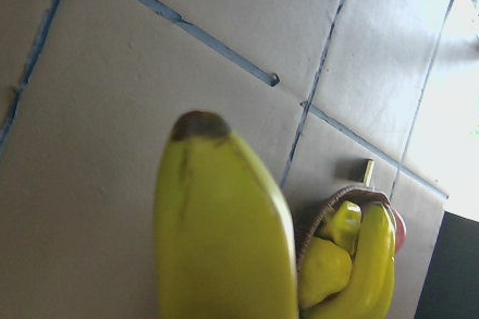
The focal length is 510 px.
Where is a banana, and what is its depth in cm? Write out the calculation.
Pixel: (199, 196)
Endpoints: (154, 236), (292, 228)
Apparent size = √((292 - 154)² + (236 - 228)²) = 138 px
Physical size ≈ 6.1 cm
Depth = focal length · physical size / apparent size = 510 · 6.1 / 138 = 22.5 cm
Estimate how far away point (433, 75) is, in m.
1.01
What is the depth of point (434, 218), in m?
1.21
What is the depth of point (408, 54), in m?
0.89
